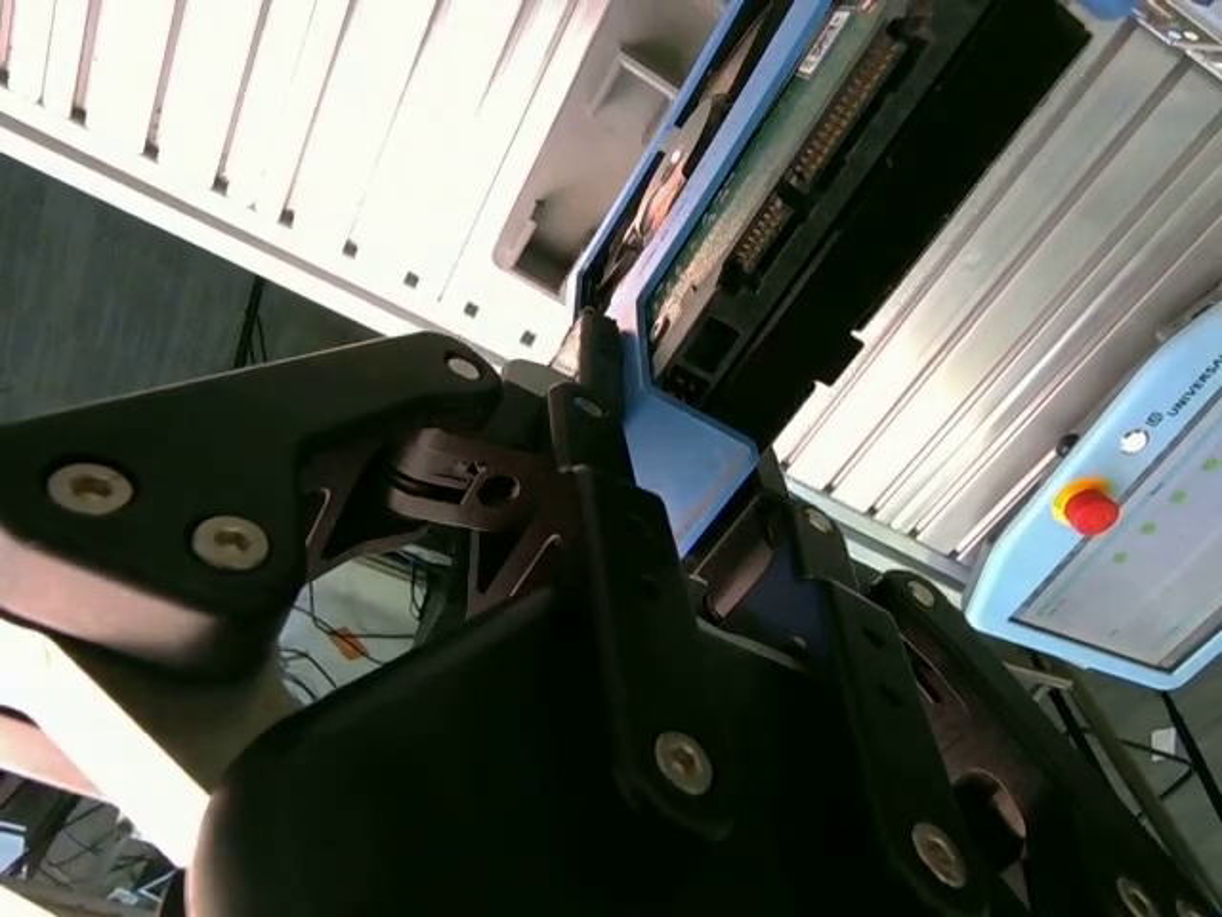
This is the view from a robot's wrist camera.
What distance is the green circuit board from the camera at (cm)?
11.3
